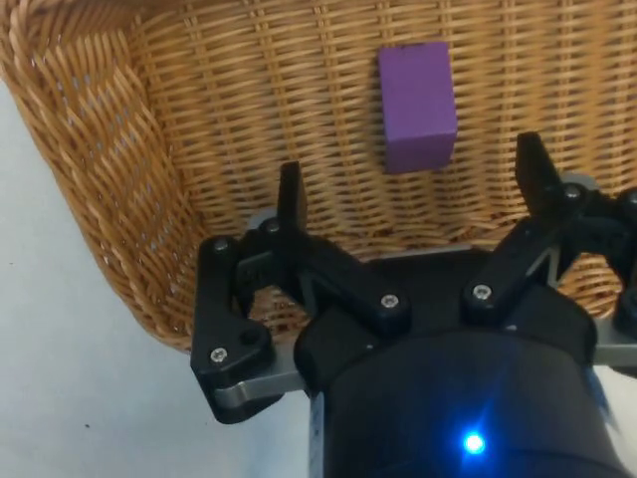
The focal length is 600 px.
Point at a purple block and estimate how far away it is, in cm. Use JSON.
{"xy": [416, 84], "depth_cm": 25.9}
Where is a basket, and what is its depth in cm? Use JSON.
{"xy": [164, 109], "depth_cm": 28.4}
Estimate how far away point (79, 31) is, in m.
0.238
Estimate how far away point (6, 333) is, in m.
0.395
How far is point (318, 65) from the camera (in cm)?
26.9
